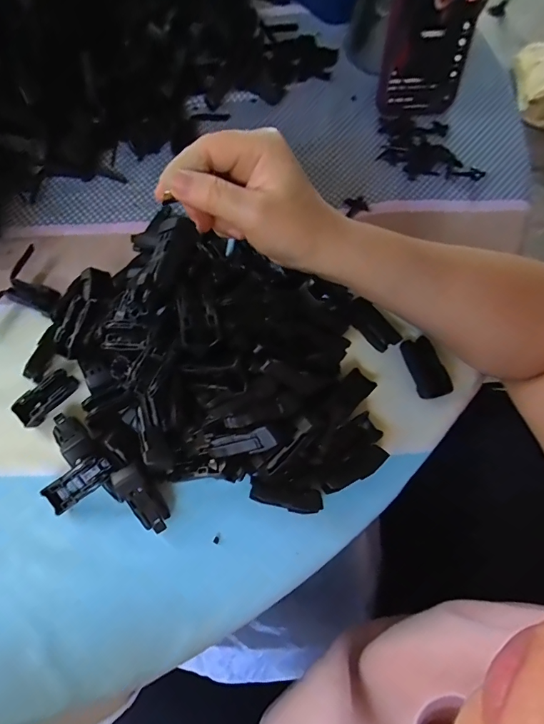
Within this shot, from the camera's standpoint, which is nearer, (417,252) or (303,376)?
(303,376)

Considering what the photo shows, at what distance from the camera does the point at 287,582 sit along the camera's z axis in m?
0.273

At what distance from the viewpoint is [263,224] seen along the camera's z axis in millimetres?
255

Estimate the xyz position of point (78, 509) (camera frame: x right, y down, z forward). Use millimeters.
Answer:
(-132, 101, 266)

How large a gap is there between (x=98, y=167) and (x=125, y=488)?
1.018 feet

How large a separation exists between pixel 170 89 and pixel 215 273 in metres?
0.260

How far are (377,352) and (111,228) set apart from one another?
0.826 ft

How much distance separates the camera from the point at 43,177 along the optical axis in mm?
385

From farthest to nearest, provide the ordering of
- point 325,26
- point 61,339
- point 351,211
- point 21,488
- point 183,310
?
point 325,26 > point 351,211 > point 61,339 > point 21,488 > point 183,310

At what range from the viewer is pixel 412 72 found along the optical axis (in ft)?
1.555

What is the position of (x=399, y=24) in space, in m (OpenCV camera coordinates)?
(0.108, -0.301, 0.436)

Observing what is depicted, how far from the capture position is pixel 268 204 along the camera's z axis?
0.251 meters

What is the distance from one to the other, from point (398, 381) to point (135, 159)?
31.7 centimetres

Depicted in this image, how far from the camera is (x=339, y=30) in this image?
53.4 cm

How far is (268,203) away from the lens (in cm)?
25.1

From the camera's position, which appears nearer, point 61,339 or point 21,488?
point 21,488

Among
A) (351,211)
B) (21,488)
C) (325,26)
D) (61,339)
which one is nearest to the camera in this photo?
(21,488)

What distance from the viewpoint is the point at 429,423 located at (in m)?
0.325

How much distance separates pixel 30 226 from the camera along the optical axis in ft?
1.194

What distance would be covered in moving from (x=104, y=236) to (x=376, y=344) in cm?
24.8

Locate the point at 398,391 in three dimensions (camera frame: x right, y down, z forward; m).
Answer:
(0.090, 0.025, 0.336)

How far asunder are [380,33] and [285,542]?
0.492m

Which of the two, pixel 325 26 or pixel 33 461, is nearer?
pixel 33 461
